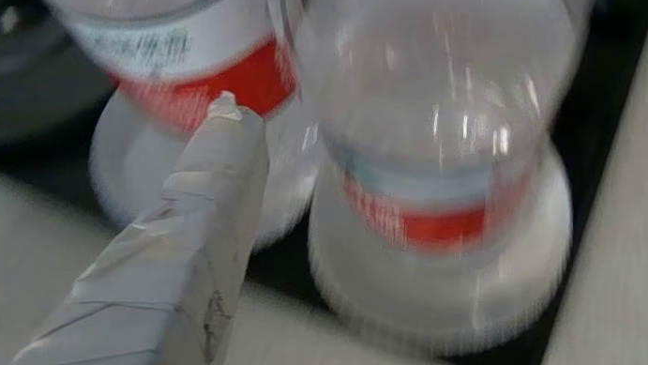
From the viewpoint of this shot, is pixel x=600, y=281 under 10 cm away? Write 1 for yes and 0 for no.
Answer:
0
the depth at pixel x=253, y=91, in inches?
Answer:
7.6 in, roughly.
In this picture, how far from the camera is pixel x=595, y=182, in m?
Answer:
Looks like 0.239 m.
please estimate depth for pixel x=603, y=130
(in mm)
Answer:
Its depth is about 245 mm.
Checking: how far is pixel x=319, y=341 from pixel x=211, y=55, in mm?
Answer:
Roughly 122 mm.
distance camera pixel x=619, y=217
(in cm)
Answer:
It's roughly 23.7 cm from the lens.
